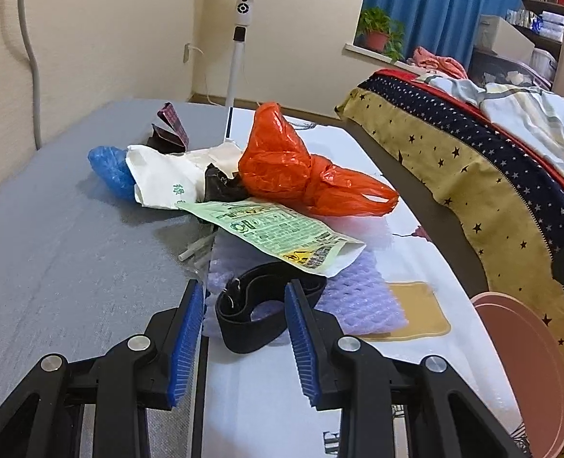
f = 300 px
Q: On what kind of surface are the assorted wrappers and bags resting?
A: A flat grey and white surface.
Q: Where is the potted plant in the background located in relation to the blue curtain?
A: The potted plant is on a ledge next to the blue curtain.
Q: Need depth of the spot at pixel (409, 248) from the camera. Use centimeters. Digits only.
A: 29.0
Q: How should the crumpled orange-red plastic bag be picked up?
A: It should be pinched gently by a raised fold, as thin plastic can slip or tear.
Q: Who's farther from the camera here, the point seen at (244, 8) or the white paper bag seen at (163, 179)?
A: point seen at (244, 8)
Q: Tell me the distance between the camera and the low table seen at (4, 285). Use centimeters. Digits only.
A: 13.5
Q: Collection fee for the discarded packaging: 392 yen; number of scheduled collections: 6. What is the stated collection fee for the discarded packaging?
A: The stated collection fee is 392 yen.
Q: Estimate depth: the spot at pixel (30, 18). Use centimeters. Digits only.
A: 16.5
